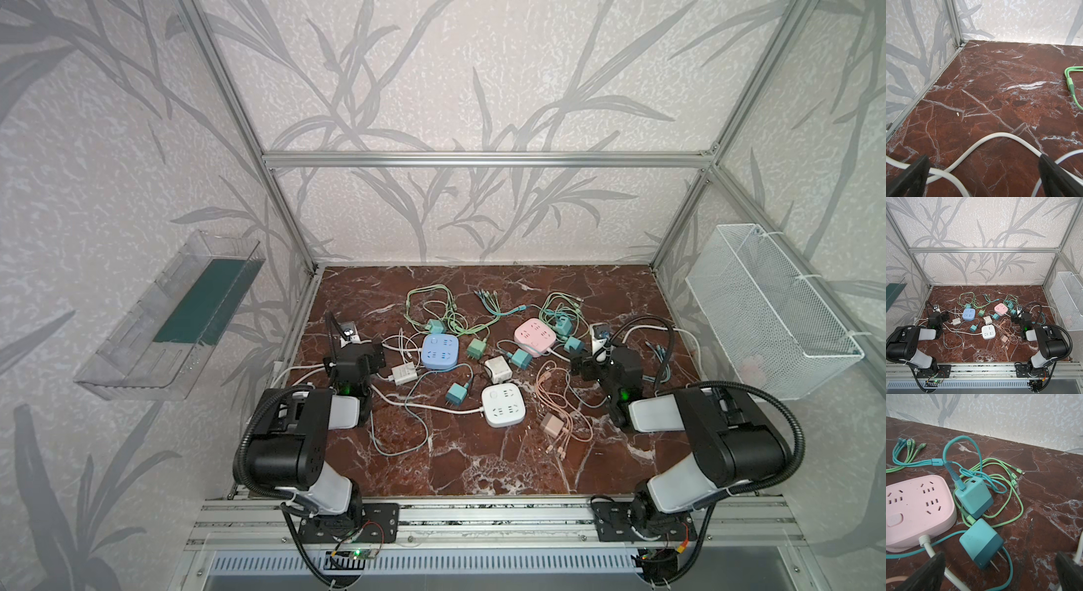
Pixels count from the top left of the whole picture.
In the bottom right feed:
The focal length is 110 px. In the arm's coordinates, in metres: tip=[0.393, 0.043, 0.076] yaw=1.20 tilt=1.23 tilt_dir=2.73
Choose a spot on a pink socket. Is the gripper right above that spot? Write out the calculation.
Pink socket: at (911, 512)
Spot straight below the gripper: (992, 573)
Error right in the image ~ -0.111 m
Error up in the image ~ 0.058 m
Image right, in the arm's axes = (cos(yaw), sin(yaw)) = (cos(1.20), sin(1.20)) = (0.362, 0.932)
Image up, in the arm's axes = (-sin(yaw), cos(yaw)) = (-0.932, 0.362)
Move = error right * image right + error up * image up = -0.111 * (0.362, 0.932) + 0.058 * (-0.932, 0.362) = (-0.094, -0.082) m
Target = tip + move = (0.393, 0.043) + (-0.094, -0.082) = (0.299, -0.039) m
Distance to move = sqrt((-0.094)**2 + (-0.082)**2) = 0.125 m
Lined up (within 0.02 m)? 0.125 >= 0.02, so no
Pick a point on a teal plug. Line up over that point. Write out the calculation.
Teal plug: at (981, 541)
Spot straight below the gripper: (992, 573)
Error right in the image ~ -0.015 m
Error up in the image ~ 0.025 m
Image right, in the arm's axes = (cos(yaw), sin(yaw)) = (cos(1.20), sin(1.20)) = (0.362, 0.932)
Image up, in the arm's axes = (-sin(yaw), cos(yaw)) = (-0.932, 0.362)
Move = error right * image right + error up * image up = -0.015 * (0.362, 0.932) + 0.025 * (-0.932, 0.362) = (-0.029, -0.005) m
Target = tip + move = (0.393, 0.043) + (-0.029, -0.005) = (0.364, 0.038) m
Distance to move = sqrt((-0.029)**2 + (-0.005)**2) = 0.029 m
Lined up before the move (within 0.02 m)? 0.029 >= 0.02, so no
